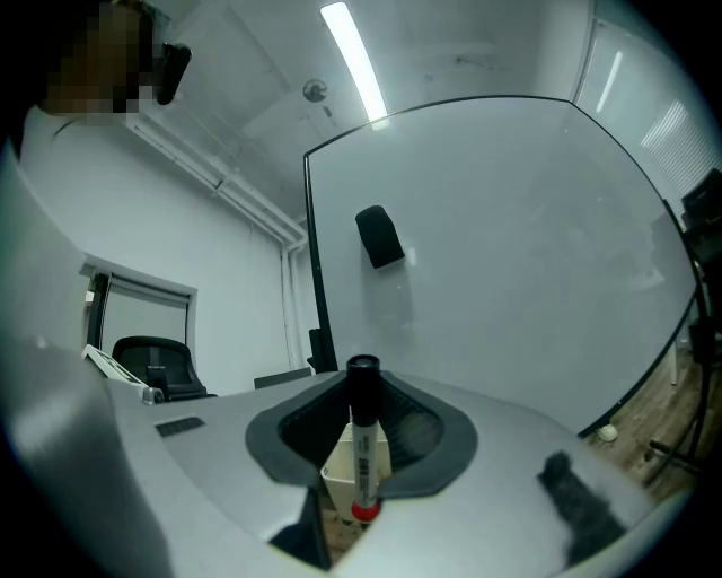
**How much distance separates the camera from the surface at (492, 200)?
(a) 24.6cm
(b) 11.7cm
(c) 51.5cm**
(a) 24.6cm

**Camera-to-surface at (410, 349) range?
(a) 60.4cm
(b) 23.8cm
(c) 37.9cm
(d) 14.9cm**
(b) 23.8cm

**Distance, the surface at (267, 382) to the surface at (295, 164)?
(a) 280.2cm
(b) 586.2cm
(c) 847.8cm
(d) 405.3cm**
(a) 280.2cm

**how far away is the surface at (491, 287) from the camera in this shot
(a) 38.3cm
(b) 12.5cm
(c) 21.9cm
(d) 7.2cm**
(c) 21.9cm

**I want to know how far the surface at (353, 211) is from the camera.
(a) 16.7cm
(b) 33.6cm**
(b) 33.6cm

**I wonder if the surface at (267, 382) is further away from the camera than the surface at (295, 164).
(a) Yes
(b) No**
(b) No

